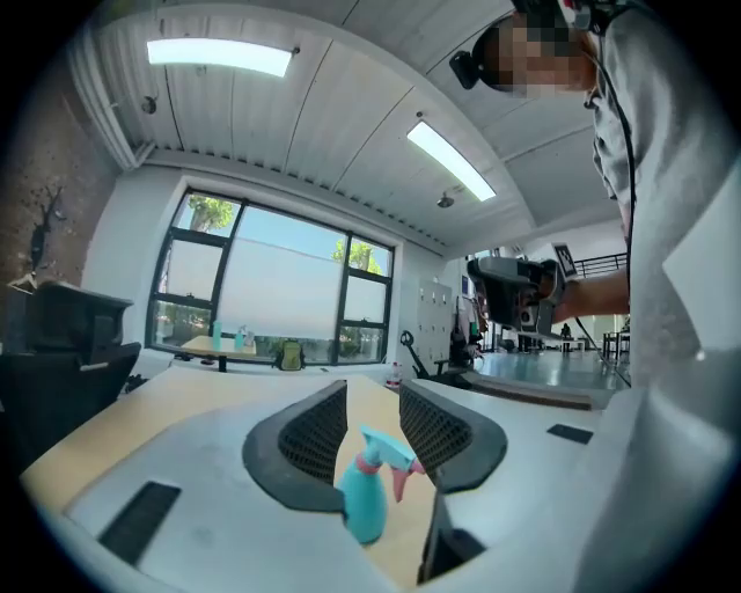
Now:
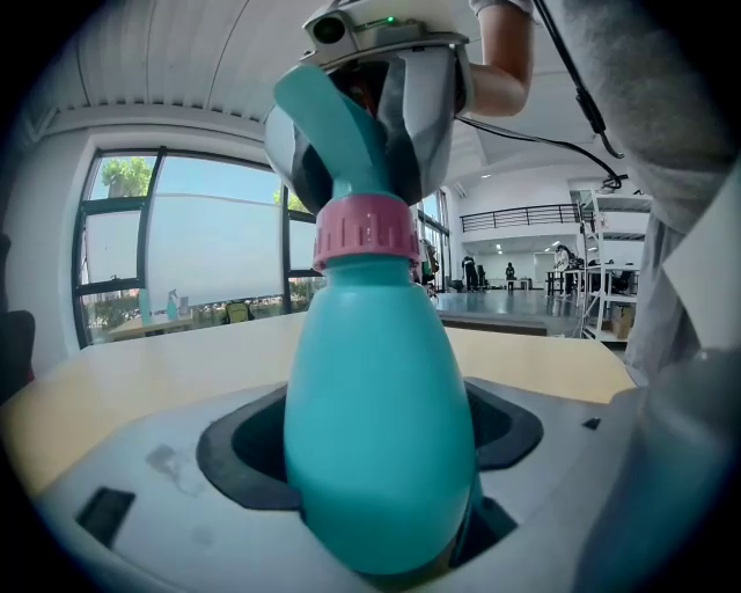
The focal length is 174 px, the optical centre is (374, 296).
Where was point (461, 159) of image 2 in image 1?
[508, 223]
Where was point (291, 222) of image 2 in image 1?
[349, 278]
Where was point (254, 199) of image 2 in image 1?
[319, 255]
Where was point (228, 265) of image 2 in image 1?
[291, 308]
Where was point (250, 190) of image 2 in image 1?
[317, 246]
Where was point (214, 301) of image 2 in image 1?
[273, 335]
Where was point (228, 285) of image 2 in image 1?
[286, 322]
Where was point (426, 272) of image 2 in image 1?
[474, 333]
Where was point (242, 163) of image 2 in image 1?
[312, 223]
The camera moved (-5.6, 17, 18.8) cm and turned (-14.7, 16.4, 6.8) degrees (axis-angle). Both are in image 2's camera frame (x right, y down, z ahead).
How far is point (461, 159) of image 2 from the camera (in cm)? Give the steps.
Match in image 1: (508, 223)
Lens distortion: too large to triangulate
Depth ~ 231.3 cm
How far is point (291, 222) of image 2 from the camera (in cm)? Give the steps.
Match in image 1: (349, 278)
Lens distortion: too large to triangulate
Depth ~ 231.8 cm
